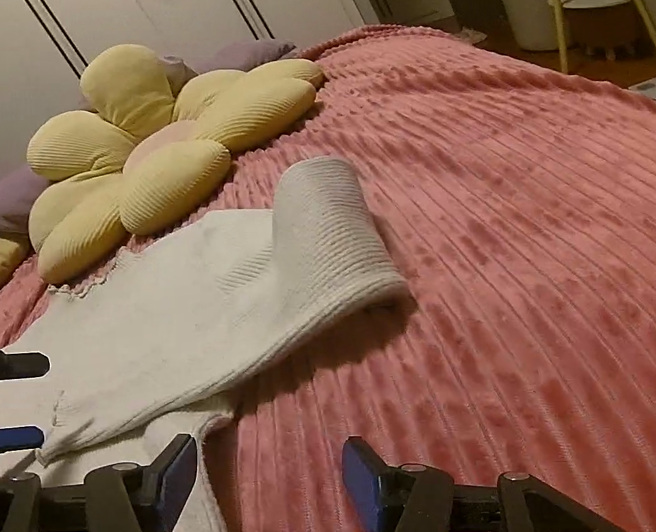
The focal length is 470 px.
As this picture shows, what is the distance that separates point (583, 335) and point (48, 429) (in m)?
0.34

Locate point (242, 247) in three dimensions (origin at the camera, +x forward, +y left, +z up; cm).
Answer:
(34.4, 6.2, 1.4)

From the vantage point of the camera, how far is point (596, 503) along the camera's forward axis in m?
0.12

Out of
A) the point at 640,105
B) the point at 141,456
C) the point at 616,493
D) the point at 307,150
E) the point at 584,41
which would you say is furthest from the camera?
the point at 584,41

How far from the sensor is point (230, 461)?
0.644 ft

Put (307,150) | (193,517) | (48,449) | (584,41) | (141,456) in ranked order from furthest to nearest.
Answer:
(584,41), (307,150), (48,449), (141,456), (193,517)

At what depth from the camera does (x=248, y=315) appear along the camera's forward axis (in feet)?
0.89

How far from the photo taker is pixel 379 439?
0.557 feet

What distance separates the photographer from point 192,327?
0.30 metres

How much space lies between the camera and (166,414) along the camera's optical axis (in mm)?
232

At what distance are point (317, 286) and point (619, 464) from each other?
153 millimetres

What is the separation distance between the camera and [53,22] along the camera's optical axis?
5.516 ft

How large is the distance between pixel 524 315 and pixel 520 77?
0.29m

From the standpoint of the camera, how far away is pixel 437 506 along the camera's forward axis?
7.6 centimetres

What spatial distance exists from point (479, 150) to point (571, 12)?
68.75 inches

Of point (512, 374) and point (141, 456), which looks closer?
point (512, 374)

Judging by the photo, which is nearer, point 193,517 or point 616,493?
point 616,493

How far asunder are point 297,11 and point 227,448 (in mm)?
2083

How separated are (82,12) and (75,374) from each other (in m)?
2.06

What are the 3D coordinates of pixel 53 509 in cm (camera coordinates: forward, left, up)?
(7.1, 5.3, -4.7)

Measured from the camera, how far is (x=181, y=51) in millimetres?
1888

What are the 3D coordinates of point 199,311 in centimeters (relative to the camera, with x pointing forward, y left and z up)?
(30.8, 8.7, -3.0)

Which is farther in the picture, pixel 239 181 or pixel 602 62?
pixel 602 62
